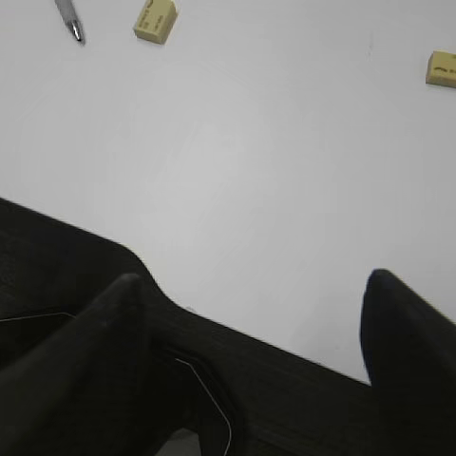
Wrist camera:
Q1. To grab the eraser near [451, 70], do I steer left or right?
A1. Right

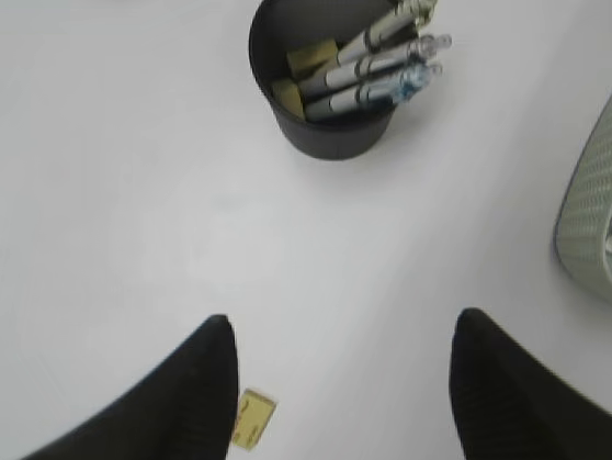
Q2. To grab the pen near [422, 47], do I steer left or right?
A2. Right

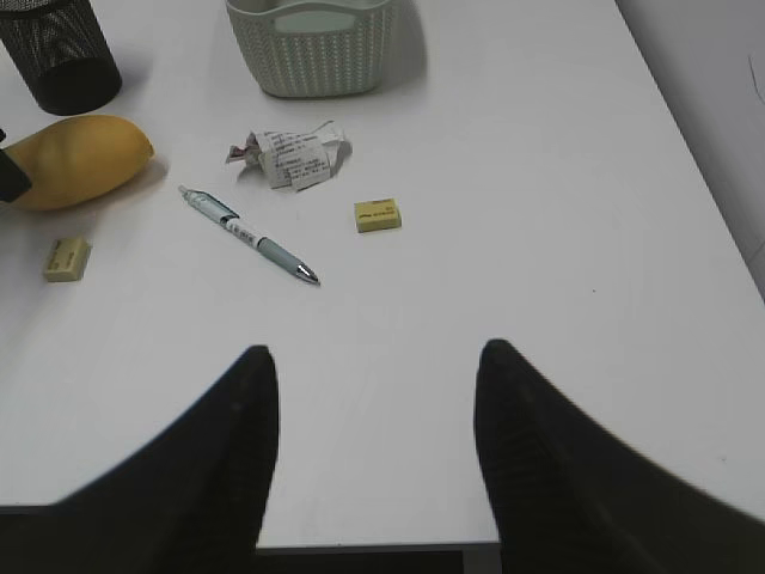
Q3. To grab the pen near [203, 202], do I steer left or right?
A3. Left

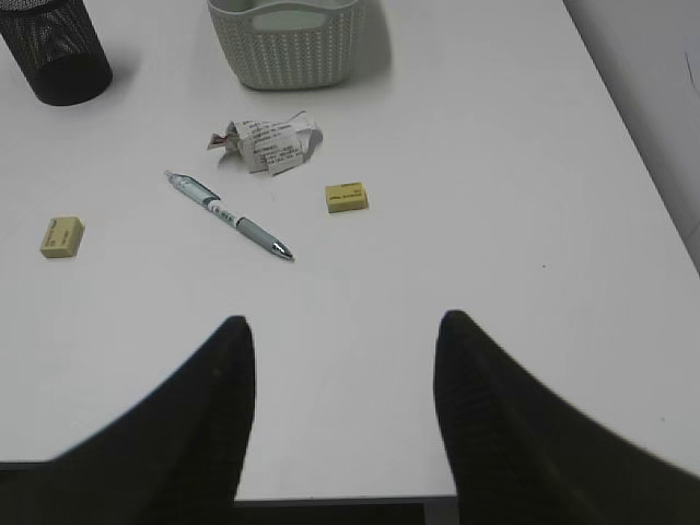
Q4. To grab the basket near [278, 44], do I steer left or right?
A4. Left

